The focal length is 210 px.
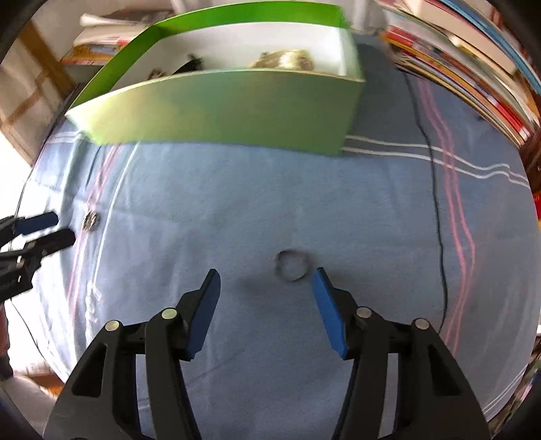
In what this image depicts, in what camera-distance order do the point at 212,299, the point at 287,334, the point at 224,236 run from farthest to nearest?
the point at 224,236 → the point at 287,334 → the point at 212,299

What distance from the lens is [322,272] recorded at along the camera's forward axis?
0.105 m

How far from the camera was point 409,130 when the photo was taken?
0.503 ft

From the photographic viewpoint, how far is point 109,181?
0.556 ft

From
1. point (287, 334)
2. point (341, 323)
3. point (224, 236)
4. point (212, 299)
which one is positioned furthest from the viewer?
point (224, 236)

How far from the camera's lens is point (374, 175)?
0.144m

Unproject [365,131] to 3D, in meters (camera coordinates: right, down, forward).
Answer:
(0.086, -0.078, 0.157)

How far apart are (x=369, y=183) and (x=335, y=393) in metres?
0.154

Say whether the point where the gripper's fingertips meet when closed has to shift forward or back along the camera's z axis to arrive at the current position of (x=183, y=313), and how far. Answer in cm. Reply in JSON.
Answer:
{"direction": "back", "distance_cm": 5.6}

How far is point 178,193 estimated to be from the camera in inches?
6.10

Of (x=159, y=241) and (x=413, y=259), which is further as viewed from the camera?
(x=159, y=241)

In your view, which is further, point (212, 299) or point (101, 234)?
point (101, 234)

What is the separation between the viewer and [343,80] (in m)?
0.083

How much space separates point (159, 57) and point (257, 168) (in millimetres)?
270

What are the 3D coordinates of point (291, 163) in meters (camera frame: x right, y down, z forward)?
(0.018, -0.043, 0.153)

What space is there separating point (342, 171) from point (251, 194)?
0.231ft

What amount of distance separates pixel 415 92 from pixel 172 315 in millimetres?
296

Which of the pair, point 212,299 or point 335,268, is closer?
point 212,299

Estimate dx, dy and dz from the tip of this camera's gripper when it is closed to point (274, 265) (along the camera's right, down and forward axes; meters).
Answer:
(0.003, -0.007, 0.003)

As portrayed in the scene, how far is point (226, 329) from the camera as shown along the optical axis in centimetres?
12.1

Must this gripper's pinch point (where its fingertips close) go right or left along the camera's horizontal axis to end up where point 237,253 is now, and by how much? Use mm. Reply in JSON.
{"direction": "left", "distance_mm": 21}

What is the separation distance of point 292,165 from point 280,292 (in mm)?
92

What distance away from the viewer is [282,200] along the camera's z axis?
0.475ft

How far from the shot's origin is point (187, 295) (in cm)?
8.5

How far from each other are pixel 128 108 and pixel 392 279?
0.240 m

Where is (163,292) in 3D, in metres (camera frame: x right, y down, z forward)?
(-0.076, 0.052, 0.132)

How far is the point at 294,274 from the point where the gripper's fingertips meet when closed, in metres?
0.016
